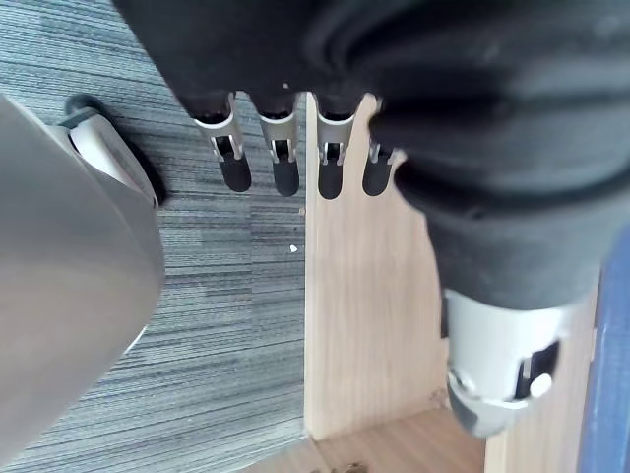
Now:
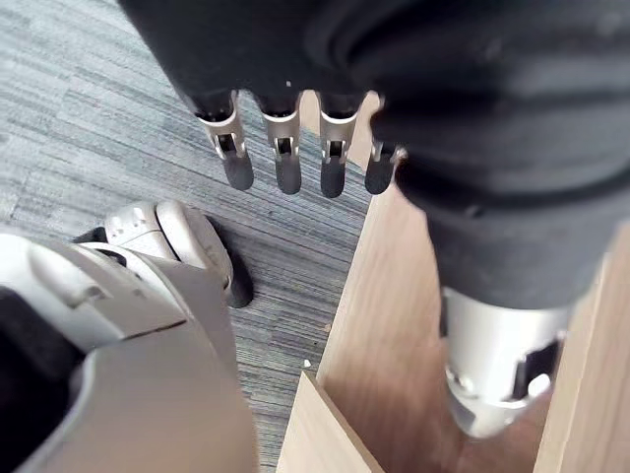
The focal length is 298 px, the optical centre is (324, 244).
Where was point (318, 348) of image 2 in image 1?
[298, 232]
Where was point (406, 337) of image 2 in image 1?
[376, 196]
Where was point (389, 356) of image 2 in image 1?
[365, 218]
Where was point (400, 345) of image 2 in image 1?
[373, 205]
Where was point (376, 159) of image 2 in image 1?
on the gripper
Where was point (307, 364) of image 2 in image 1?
[293, 249]
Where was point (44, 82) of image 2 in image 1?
out of view
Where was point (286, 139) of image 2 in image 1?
on the gripper
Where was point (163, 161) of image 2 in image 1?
[57, 69]
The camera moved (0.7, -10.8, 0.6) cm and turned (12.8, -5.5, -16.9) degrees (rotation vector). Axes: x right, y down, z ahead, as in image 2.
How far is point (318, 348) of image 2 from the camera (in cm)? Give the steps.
Match in image 1: (298, 232)
Lens distortion: small
Corrected for the turn = (298, 232) rotated by (-12.8, 5.5, 16.9) degrees = (321, 295)
Shift in y = 295 - 348 = -53 px
Pixels from centre = 295 - 244 = 51 px
Depth = (focal length × move down - pixels from centre × move ahead) / shift = (298 × (-10.8) - 51 × 0.6) / (-53) = (-3218.4 - 30.6) / (-53) = -3249 / (-53) = 61.3 cm
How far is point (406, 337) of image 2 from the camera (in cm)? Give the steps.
Match in image 1: (376, 196)
Lens distortion: small
Corrected for the turn = (376, 196) rotated by (-12.8, 5.5, 16.9) degrees = (408, 284)
Shift in y = 284 - 337 = -53 px
Pixels from centre = 284 - 244 = 40 px
Depth = (focal length × move down - pixels from centre × move ahead) / shift = (298 × (-10.8) - 40 × 0.6) / (-53) = (-3218.4 - 24) / (-53) = -3242.4 / (-53) = 61.2 cm
